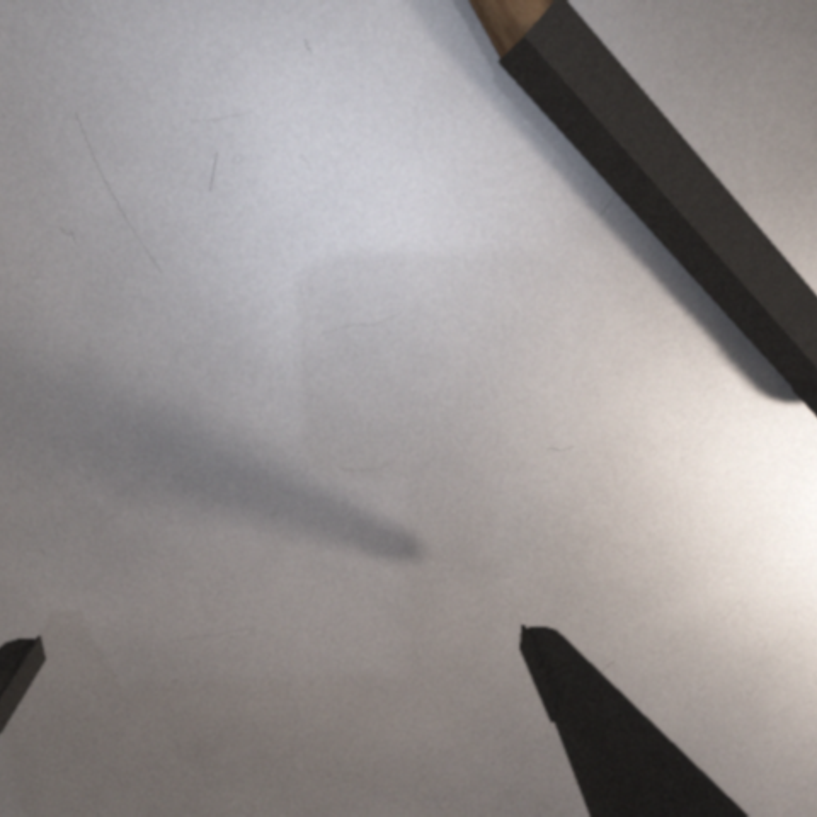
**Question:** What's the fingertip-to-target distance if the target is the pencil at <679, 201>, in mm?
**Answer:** Roughly 89 millimeters

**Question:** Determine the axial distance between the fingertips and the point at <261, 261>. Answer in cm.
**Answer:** Roughly 1.3 centimeters

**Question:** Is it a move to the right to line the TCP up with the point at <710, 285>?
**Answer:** Yes

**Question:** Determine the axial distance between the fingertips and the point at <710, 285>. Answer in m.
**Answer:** Roughly 0.007 meters

